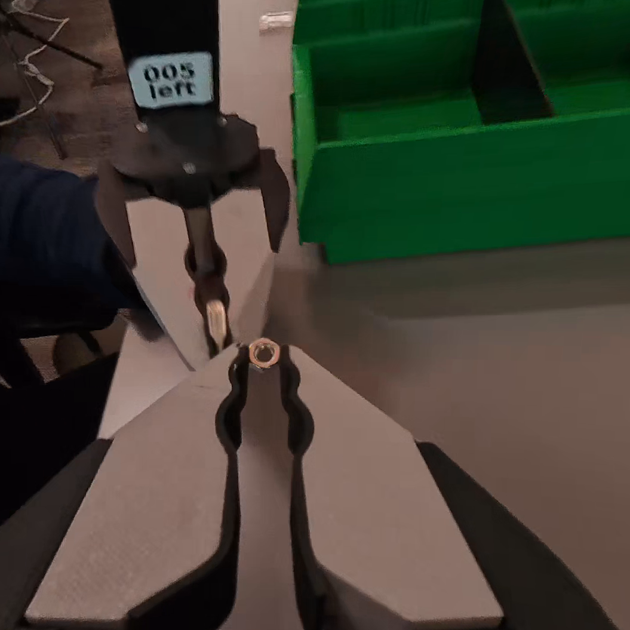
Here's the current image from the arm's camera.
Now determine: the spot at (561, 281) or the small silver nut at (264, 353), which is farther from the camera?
the spot at (561, 281)
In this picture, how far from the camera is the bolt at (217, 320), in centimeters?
18.0 centimeters
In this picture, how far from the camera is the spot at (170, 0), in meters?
0.215 meters
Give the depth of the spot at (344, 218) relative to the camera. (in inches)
12.6 inches
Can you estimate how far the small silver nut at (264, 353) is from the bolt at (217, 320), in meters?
0.042 meters
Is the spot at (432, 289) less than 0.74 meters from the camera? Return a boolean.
true
